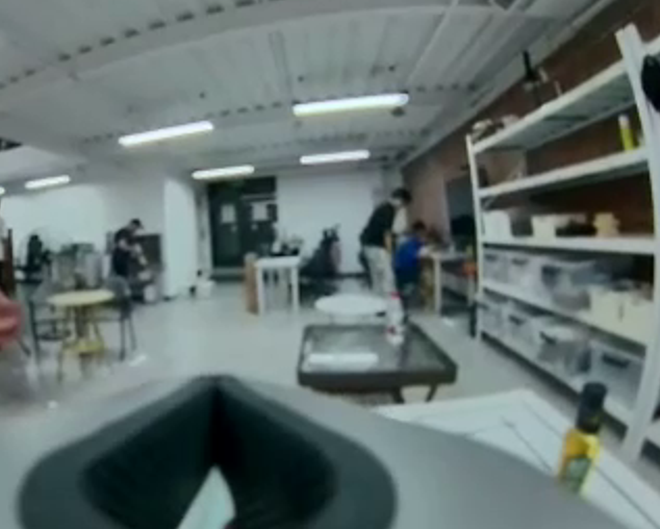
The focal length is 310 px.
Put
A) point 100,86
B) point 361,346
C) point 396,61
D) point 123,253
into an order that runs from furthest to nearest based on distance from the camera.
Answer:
point 123,253 → point 396,61 → point 100,86 → point 361,346

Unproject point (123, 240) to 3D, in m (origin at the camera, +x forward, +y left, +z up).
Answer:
(4.037, 3.083, 0.313)

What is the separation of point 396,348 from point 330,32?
262.0cm

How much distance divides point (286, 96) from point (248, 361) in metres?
3.203

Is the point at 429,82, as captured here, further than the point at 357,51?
Yes

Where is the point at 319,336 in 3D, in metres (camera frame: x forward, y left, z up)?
(1.664, 0.045, -0.372)

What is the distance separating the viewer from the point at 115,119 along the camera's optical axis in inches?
128.10

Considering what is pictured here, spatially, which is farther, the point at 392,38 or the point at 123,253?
the point at 123,253

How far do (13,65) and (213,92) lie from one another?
224.2 cm

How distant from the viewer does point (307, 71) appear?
10.284 ft

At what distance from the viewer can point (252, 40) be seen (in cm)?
234.4

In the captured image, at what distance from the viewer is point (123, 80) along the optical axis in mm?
2398

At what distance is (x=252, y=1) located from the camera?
1.821 meters

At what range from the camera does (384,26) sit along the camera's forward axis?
245.9 centimetres

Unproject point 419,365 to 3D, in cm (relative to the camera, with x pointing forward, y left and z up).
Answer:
(130.9, -36.8, -40.1)

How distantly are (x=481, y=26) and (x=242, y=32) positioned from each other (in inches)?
88.77

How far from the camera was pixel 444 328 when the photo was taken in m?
3.811

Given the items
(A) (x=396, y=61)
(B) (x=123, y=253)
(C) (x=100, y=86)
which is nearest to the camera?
(C) (x=100, y=86)

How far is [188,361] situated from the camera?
286.5cm

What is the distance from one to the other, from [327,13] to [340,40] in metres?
0.808

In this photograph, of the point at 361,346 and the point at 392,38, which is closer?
the point at 361,346

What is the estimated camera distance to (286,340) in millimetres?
3547

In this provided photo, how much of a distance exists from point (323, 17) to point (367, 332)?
6.936 ft
